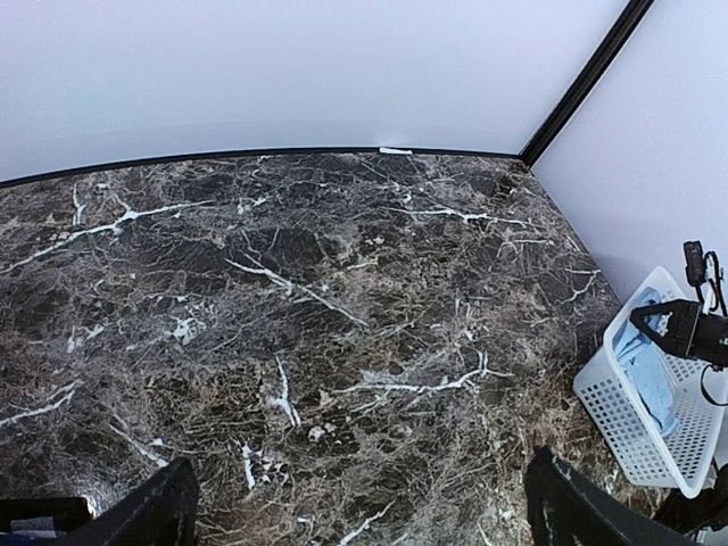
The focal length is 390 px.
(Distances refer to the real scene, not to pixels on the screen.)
The direct distance between point column 276, row 238 and point column 378, row 357 works out to 17.9 cm.
The range offset of point column 378, row 357 beyond point column 212, row 452 is 10.5 cm.
The distance between the camera and point column 366, row 66 comes out to 49.9 cm.
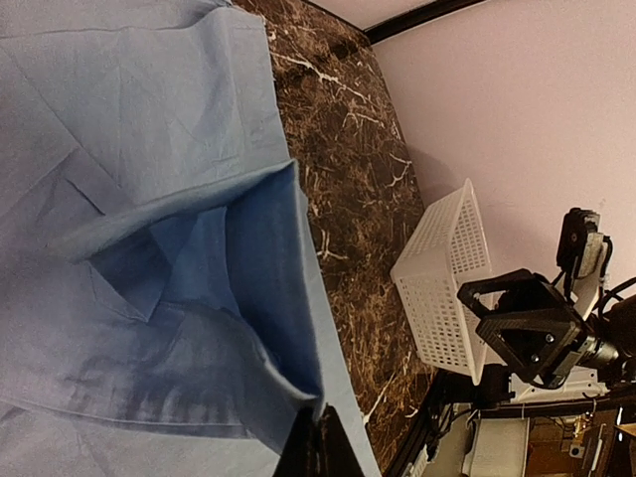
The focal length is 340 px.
The direct distance between point column 495, row 341 and point column 540, row 13 works out to 70.3 cm.
The range offset of point column 136, row 248 beyond point column 305, row 427 is 11.6 cm.
The distance between the camera and point column 54, row 36 comes out to 15.0 cm.
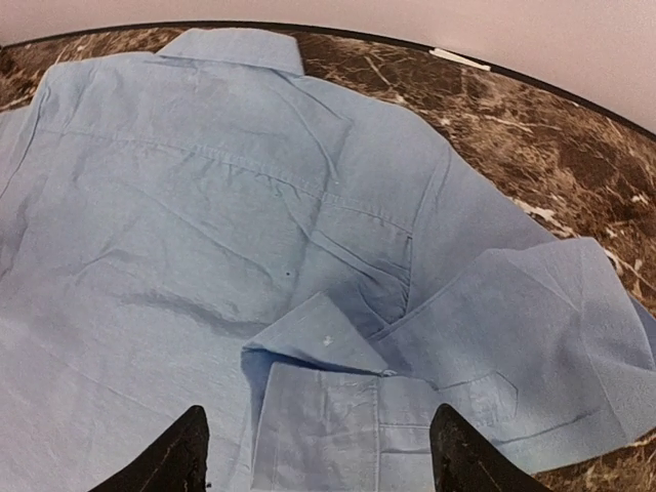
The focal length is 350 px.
The direct distance between point column 564, row 188 and point column 245, row 222 works out to 26.4 cm.
The distance between the camera and point column 455, row 219 comes out to 23.6 cm.
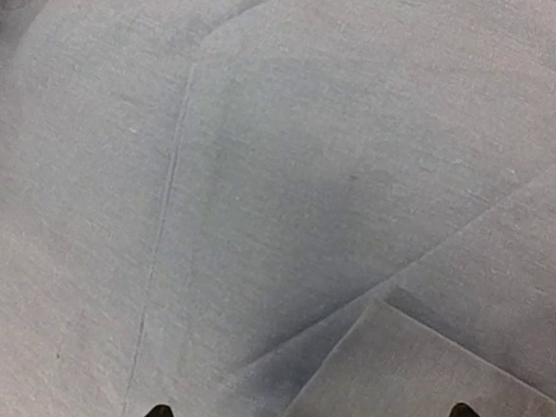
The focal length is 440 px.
The direct distance between point column 158, row 19 and point column 47, row 256 works out to 9.4 cm.
The distance between the camera and point column 47, row 256 comes out to 14.3 cm.
